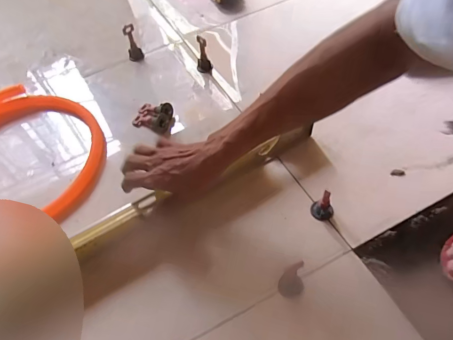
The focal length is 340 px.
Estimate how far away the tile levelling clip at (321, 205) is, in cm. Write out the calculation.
Endpoints: (324, 190), (324, 222)
Physical size ≈ 4.6 cm
Size in the image = 222 - 190 = 32 px
Depth = focal length · physical size / size in the image = 340 · 4.6 / 32 = 48.9 cm
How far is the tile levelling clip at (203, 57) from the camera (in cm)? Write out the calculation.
Endpoints: (202, 36), (204, 74)
Physical size ≈ 7.7 cm
Size in the image = √((204 - 202)² + (74 - 36)²) = 38 px
Depth = focal length · physical size / size in the image = 340 · 7.7 / 38 = 68.9 cm
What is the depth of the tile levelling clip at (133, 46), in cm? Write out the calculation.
Endpoints: (125, 25), (138, 62)
Physical size ≈ 8.5 cm
Size in the image = √((138 - 125)² + (62 - 25)²) = 39 px
Depth = focal length · physical size / size in the image = 340 · 8.5 / 39 = 74.1 cm
